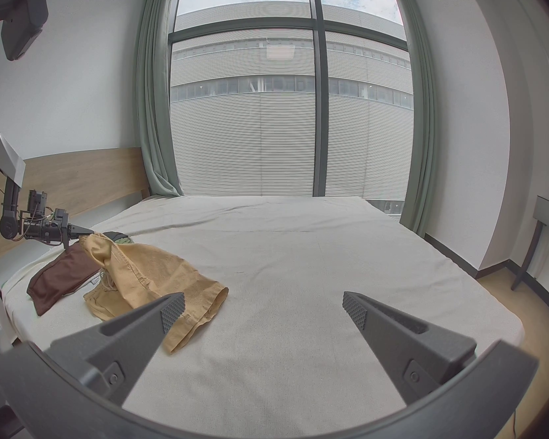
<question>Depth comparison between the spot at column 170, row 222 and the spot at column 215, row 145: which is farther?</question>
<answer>The spot at column 215, row 145</answer>
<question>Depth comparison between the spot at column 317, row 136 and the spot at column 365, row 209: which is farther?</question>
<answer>The spot at column 317, row 136</answer>
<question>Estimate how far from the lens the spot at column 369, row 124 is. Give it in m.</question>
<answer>About 1.28 m</answer>
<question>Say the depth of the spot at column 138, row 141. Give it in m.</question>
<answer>About 1.18 m</answer>
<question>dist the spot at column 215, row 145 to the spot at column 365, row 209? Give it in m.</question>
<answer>About 1.32 m</answer>
